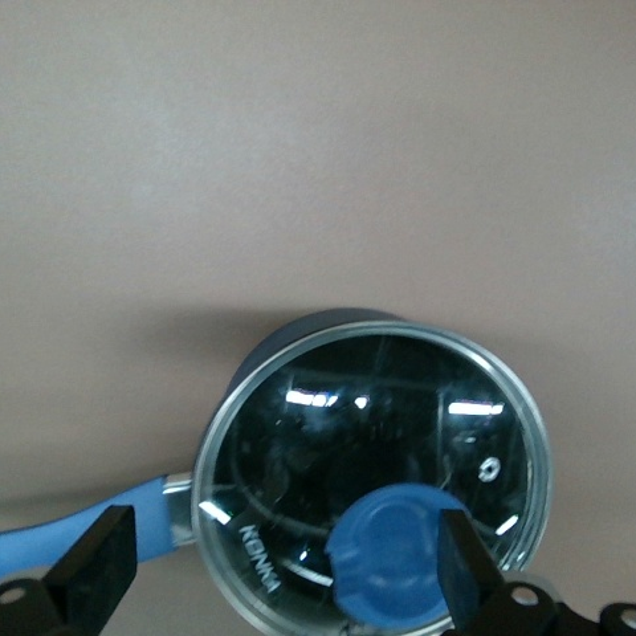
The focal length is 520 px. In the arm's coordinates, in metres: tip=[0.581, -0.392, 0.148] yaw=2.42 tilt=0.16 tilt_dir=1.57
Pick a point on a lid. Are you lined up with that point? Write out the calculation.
Lid: at (365, 407)
Where the gripper would land: (281, 426)
Offset right in the picture ≈ 0.038 m
Offset up in the picture ≈ 0.008 m
Picture right, in the arm's axes = (cos(yaw), sin(yaw)) = (cos(2.42), sin(2.42)) = (-0.751, 0.661)
Picture up, in the arm's axes = (-sin(yaw), cos(yaw)) = (-0.661, -0.751)
Move = offset right × picture right + offset up × picture up = 0.038 × (-0.751, 0.661) + 0.008 × (-0.661, -0.751) = (-0.034, 0.019) m
Goal = tip + move = (0.581, -0.392) + (-0.034, 0.019) = (0.547, -0.373) m
Length of the move = √((-0.034)² + 0.019²) = 0.039 m
Lined up (within 0.02 m)? 0.039 ≥ 0.02, so no
